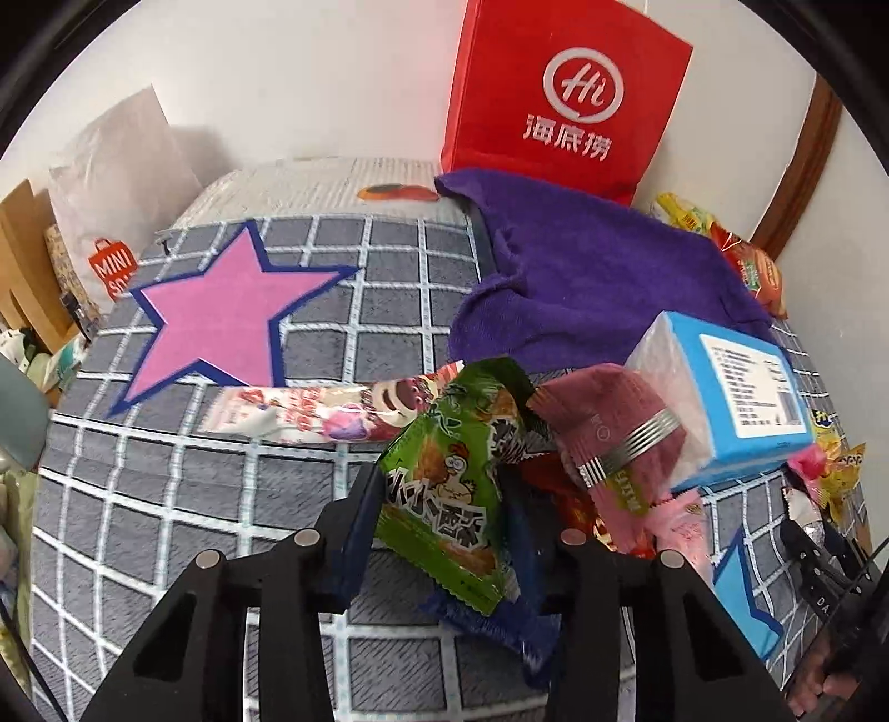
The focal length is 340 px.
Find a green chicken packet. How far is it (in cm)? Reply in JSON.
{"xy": [439, 517], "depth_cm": 10.5}
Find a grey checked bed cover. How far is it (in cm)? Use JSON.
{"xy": [384, 650], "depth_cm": 10.1}
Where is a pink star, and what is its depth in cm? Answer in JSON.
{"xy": [217, 319], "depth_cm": 17.9}
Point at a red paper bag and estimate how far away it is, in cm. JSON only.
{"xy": [590, 124], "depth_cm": 23.9}
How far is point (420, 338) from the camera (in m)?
0.190
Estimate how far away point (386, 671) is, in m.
0.095
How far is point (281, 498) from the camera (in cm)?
13.0
